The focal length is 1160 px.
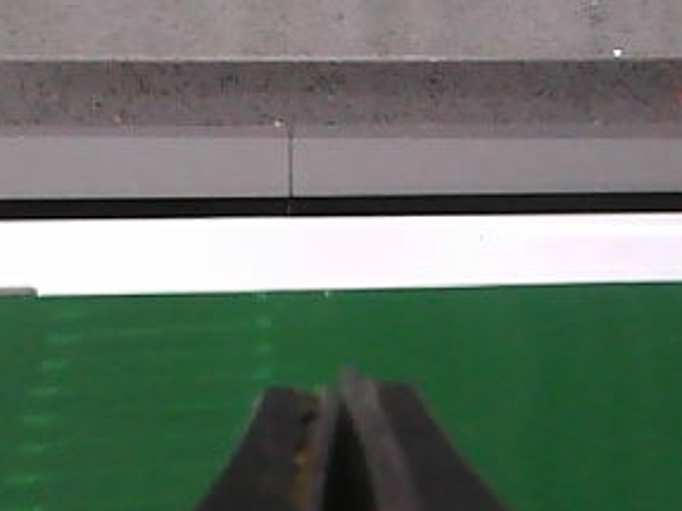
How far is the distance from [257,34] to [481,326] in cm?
25.0

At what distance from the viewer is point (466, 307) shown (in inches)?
17.55

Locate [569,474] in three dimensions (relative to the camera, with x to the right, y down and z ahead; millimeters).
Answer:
(71, 68, 368)

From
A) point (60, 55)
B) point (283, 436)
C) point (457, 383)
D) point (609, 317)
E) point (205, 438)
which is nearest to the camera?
point (283, 436)

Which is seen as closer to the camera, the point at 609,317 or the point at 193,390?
the point at 193,390

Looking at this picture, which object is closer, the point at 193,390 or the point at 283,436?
the point at 283,436

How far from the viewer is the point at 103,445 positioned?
0.38 meters

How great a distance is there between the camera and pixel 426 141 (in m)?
0.63

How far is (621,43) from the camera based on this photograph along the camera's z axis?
60.7 centimetres

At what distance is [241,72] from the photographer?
0.59 metres

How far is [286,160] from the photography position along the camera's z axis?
632mm

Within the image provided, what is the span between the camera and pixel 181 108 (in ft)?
1.97

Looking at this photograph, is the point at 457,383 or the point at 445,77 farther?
the point at 445,77

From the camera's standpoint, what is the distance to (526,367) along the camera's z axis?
0.41 metres

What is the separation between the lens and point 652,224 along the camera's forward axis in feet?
2.11

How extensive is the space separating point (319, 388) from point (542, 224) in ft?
0.91

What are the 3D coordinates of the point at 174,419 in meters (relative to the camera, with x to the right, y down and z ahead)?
(-0.055, 0.054, 0.389)

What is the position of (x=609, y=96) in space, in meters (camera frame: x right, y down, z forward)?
(0.139, -0.083, 0.602)

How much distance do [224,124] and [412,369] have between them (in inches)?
9.36

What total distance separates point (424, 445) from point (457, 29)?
0.54 meters

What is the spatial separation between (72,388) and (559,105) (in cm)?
31.3

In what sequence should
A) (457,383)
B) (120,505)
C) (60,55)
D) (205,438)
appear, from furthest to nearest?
(60,55) > (457,383) > (205,438) > (120,505)

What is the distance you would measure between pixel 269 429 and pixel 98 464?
27.4 cm
